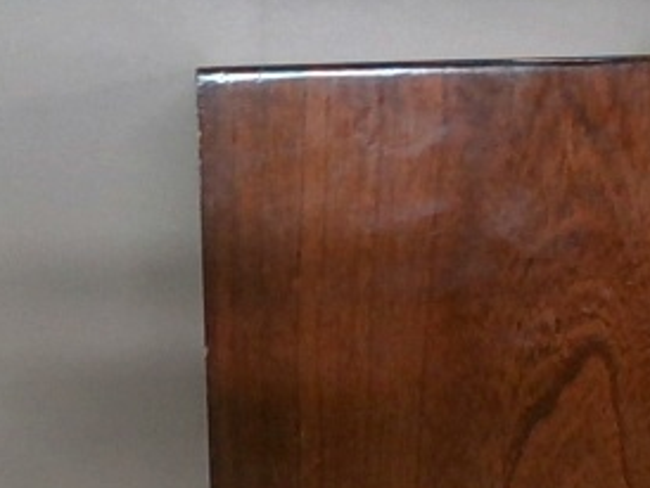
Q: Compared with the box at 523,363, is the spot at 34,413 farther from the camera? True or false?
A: True
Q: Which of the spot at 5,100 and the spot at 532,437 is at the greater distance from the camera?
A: spot at 5,100
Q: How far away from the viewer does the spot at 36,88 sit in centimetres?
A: 53.6
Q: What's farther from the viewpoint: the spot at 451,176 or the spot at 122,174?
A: spot at 122,174
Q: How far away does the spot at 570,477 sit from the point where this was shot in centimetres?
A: 39.4
